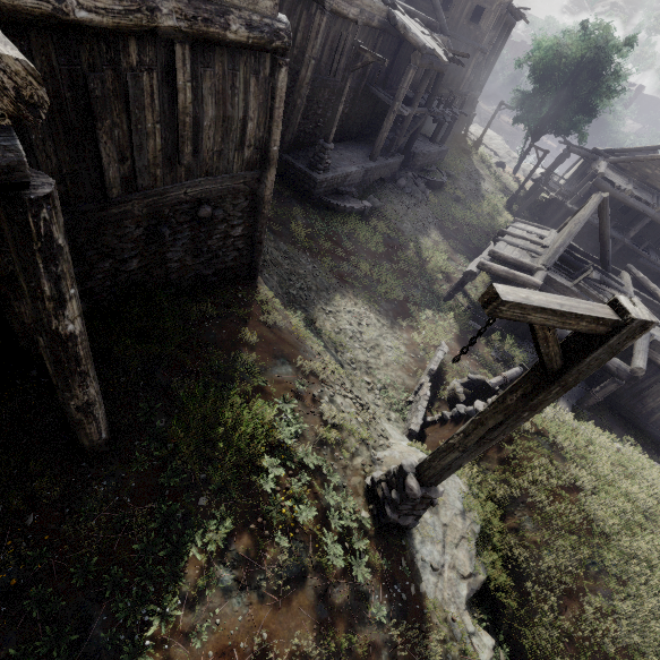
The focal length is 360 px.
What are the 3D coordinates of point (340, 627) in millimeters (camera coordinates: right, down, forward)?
(128, 3934, 4882)

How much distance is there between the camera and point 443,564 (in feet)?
19.9

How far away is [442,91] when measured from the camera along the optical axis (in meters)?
30.4

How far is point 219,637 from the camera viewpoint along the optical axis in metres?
4.41

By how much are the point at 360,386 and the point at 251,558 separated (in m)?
6.20

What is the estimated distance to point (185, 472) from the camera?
18.1 ft

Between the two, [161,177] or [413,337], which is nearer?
[161,177]

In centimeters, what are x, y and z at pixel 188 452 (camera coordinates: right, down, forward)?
(-217, 186, 552)

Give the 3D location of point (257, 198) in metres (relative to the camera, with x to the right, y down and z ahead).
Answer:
(-1.61, -2.91, 7.90)

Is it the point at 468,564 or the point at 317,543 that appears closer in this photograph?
the point at 317,543

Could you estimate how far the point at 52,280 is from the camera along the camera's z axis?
124 inches

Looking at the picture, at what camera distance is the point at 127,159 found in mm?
5207

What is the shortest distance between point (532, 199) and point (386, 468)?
29181 millimetres

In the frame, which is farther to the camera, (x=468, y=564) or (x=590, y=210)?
(x=590, y=210)

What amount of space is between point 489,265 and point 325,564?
44.1ft

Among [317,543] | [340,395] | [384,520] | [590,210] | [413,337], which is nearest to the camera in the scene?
[317,543]

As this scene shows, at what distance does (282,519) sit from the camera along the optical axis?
547cm

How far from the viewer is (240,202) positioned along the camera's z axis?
761cm

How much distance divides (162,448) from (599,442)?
381 inches

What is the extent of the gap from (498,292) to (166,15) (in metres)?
5.13

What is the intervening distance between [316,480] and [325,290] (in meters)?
8.06

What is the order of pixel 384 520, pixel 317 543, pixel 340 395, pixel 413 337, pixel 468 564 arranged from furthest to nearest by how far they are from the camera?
pixel 413 337
pixel 340 395
pixel 468 564
pixel 384 520
pixel 317 543

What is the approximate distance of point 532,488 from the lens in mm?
7261
